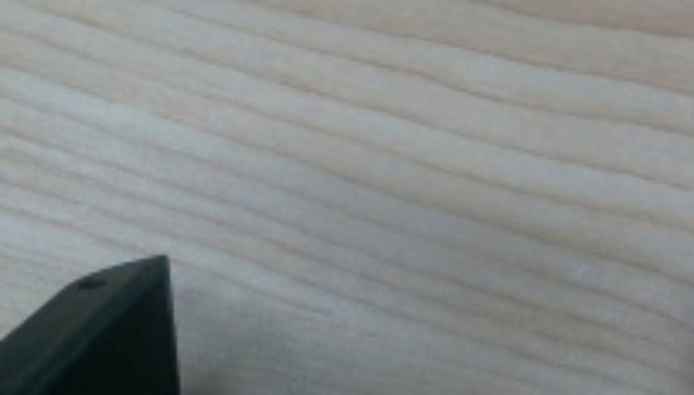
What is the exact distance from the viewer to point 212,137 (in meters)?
0.127

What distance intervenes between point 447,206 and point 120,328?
0.058m

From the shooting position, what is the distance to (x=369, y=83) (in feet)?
0.431

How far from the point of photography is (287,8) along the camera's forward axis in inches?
5.62

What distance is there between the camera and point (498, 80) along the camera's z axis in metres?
0.130

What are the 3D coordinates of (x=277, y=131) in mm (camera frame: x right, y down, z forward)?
(-11, -11, 127)

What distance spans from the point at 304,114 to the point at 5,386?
76 millimetres

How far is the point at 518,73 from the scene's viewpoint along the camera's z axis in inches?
5.14

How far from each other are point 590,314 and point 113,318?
2.60 inches

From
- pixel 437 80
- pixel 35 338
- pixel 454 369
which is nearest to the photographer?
pixel 35 338

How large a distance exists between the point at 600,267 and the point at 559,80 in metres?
0.037

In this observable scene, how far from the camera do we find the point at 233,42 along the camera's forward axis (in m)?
0.139

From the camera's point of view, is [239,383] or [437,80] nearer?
[239,383]

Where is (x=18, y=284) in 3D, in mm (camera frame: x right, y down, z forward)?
(-49, 13, 114)

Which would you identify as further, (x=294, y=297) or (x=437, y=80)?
(x=437, y=80)

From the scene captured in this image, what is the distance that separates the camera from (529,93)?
0.419ft

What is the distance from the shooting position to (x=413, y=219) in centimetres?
11.5

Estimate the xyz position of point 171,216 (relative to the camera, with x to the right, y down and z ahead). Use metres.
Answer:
(-0.027, 0.003, 0.119)

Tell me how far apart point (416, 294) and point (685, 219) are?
1.73 inches

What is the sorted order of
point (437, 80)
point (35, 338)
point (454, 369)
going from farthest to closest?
1. point (437, 80)
2. point (454, 369)
3. point (35, 338)

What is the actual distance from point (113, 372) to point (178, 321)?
0.035 metres

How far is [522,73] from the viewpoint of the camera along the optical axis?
0.130m
